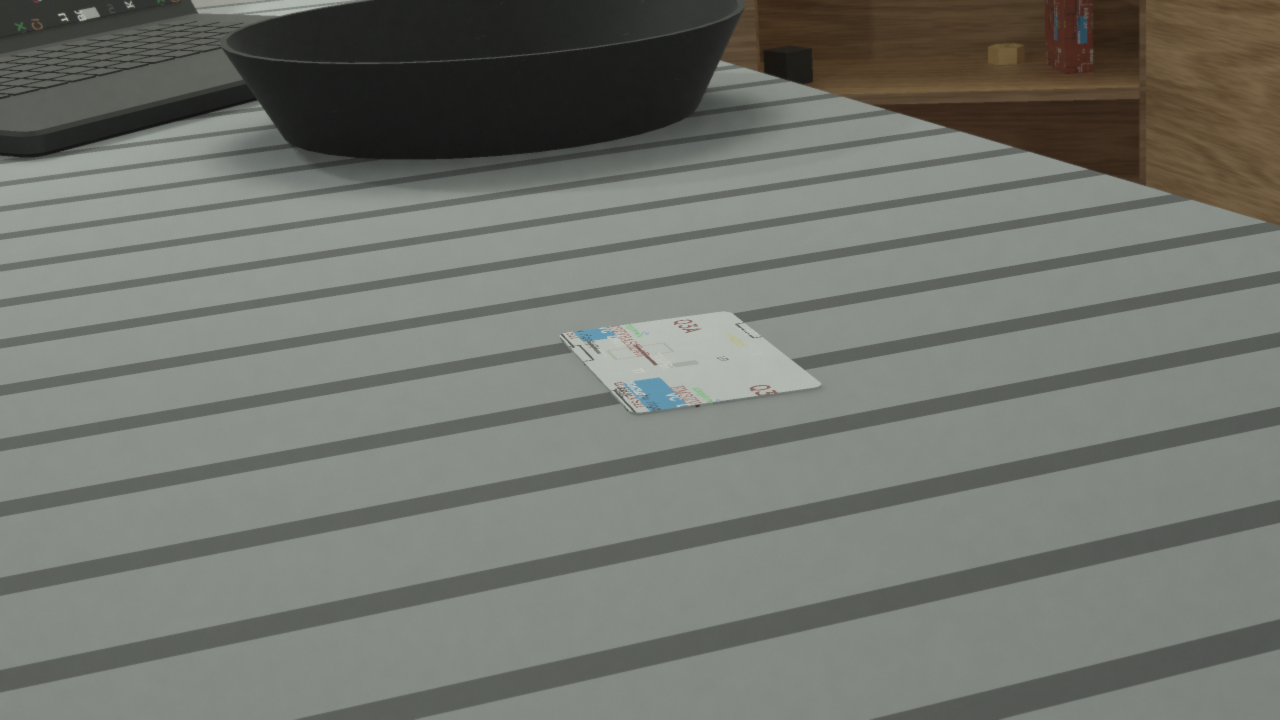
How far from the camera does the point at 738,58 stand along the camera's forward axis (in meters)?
2.183

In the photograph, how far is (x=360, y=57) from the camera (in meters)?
1.110

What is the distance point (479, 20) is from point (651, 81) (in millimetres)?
206

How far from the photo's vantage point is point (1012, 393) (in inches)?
23.35

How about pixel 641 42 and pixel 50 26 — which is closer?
pixel 641 42

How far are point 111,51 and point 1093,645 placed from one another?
91.7cm

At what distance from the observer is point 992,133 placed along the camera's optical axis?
7.790ft

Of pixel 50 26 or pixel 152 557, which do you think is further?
pixel 50 26

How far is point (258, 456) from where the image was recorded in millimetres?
582

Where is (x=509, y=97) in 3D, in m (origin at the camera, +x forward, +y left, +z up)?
(0.929, 0.054, 0.109)

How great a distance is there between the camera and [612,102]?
3.119ft

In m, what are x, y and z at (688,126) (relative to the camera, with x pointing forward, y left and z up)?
(0.987, -0.021, 0.103)

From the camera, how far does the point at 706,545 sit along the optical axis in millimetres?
502

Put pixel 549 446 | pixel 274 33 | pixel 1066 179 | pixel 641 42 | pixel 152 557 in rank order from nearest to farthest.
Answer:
pixel 152 557, pixel 549 446, pixel 1066 179, pixel 641 42, pixel 274 33

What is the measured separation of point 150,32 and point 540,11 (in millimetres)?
291

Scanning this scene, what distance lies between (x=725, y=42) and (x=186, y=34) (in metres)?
0.415

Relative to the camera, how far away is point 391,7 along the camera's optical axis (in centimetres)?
112.7
